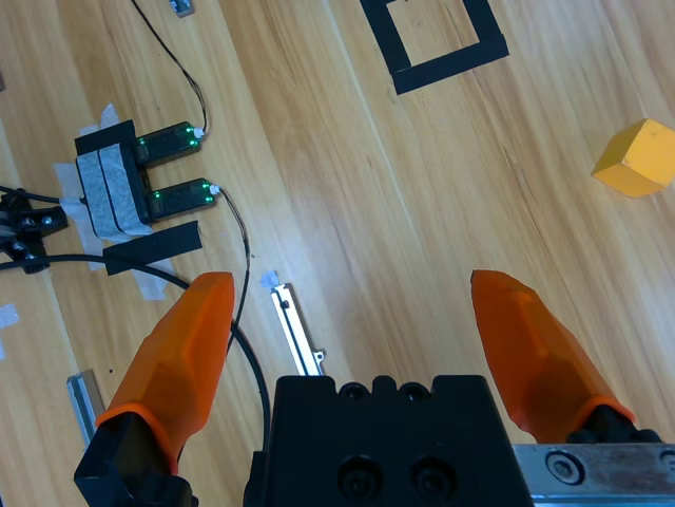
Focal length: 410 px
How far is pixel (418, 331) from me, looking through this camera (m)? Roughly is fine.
0.35 m
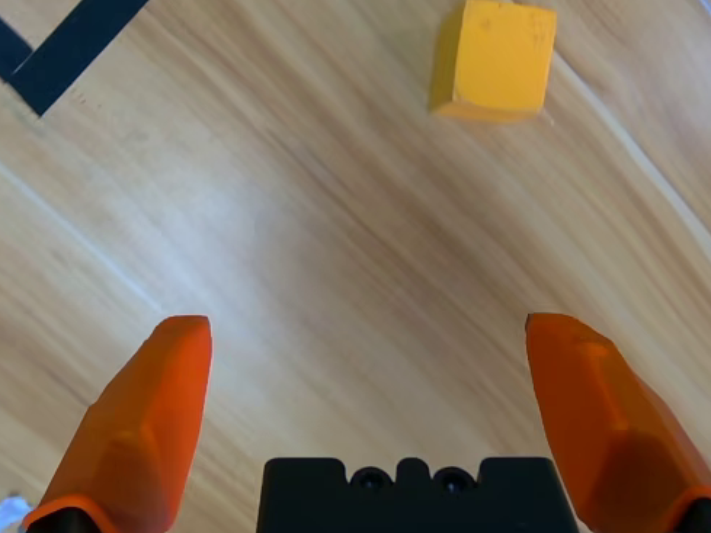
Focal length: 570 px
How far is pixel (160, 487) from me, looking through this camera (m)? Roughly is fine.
0.10 m
